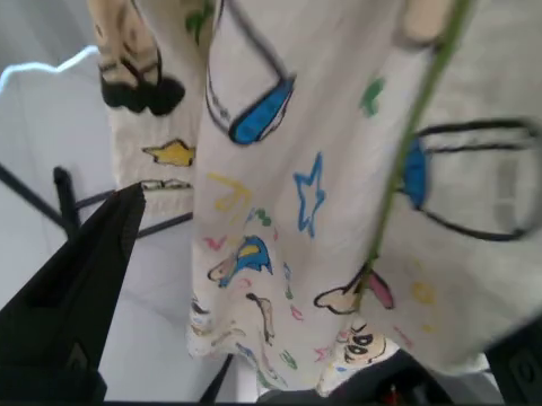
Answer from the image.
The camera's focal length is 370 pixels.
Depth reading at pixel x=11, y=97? roughly 108.1 cm
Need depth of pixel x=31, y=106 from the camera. roughly 107.6 cm
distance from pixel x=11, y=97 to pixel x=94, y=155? roughly 34.7 cm
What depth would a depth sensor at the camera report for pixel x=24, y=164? roughly 99.7 cm
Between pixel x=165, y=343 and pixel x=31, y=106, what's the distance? roughly 82.5 cm
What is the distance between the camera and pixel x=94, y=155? roughly 102.9 cm
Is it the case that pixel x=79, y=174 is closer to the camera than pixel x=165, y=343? nope
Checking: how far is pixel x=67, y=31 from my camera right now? roughly 106.8 cm
